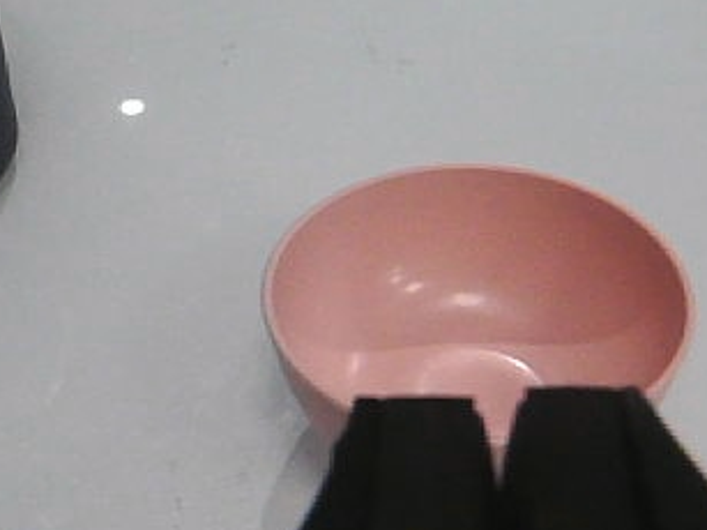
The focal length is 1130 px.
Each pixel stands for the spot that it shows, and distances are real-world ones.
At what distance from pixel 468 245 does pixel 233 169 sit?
5.20 inches

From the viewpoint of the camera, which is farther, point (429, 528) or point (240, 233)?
point (240, 233)

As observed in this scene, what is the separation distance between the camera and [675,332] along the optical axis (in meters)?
0.347

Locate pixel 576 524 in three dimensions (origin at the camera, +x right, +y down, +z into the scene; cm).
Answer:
(1.8, 2.1, 9.3)

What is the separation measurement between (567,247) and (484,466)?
1.005ft

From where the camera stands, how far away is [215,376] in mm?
405

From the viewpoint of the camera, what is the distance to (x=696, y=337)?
1.362 feet

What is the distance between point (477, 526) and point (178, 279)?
0.362 meters

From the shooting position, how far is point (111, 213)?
480 mm

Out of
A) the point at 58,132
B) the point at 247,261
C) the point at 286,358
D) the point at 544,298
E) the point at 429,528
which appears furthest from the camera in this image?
the point at 58,132

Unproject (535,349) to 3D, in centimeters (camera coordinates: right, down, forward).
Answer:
(6.4, 3.0, 39.6)

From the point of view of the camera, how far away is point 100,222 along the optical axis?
47.5 cm

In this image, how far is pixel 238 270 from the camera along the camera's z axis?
450 millimetres

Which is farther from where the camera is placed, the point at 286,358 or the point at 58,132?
the point at 58,132

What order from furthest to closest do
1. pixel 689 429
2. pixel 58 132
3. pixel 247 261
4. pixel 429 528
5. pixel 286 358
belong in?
pixel 58 132 > pixel 247 261 > pixel 689 429 > pixel 286 358 > pixel 429 528

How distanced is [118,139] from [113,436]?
18.1 cm

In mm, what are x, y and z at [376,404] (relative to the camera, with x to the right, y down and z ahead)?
(2, 13, 110)

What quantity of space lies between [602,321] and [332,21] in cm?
29.3

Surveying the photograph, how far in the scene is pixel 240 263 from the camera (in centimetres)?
45.3

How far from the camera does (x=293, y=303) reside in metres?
0.381

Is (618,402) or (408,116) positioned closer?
(618,402)

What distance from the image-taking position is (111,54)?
586 millimetres

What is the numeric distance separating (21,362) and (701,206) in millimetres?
279
